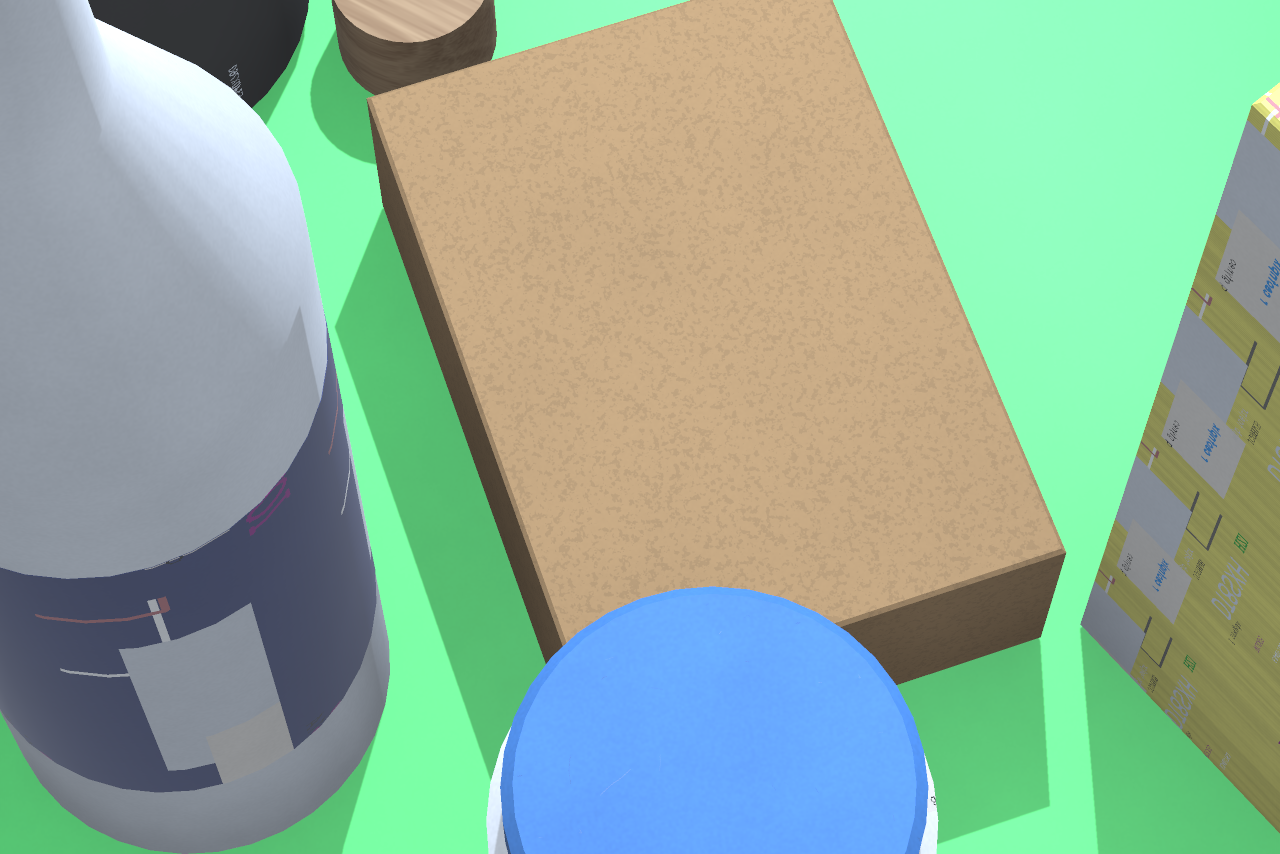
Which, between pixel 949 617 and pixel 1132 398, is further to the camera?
pixel 1132 398

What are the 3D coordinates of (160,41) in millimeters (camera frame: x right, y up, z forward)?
(-95, 76, 695)

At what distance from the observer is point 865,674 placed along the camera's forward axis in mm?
559

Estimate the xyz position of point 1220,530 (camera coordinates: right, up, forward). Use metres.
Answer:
(0.101, -0.018, 0.611)

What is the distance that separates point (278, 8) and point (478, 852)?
17.9 cm

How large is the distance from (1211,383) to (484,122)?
178mm

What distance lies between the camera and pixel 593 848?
1.796ft

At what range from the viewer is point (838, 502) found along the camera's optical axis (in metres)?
0.659

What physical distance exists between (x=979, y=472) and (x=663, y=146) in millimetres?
91

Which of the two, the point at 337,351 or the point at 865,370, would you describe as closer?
the point at 865,370

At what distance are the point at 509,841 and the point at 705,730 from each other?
3.5 cm

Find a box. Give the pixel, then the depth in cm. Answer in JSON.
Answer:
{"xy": [712, 335], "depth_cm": 67.3}

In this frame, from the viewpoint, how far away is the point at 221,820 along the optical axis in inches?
26.20

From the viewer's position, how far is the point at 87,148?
0.476 meters

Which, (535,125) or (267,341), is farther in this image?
(535,125)

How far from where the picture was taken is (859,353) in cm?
67.1

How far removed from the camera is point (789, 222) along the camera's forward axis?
682 millimetres

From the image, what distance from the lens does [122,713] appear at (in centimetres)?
60.4
